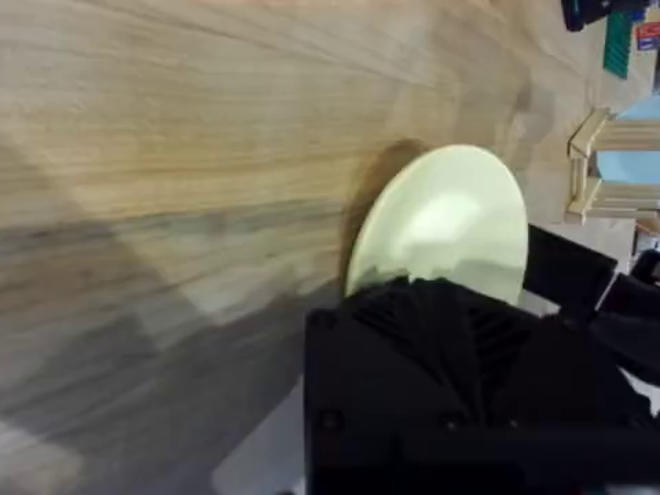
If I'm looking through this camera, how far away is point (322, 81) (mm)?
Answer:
168 mm or so.
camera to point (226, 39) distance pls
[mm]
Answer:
It's 132 mm away.
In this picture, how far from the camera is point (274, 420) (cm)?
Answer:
The depth is 16.6 cm.
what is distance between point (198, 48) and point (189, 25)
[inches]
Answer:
I'd say 0.2 in.
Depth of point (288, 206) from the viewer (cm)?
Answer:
Depth: 16.0 cm.
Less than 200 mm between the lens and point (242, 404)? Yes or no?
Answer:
Yes
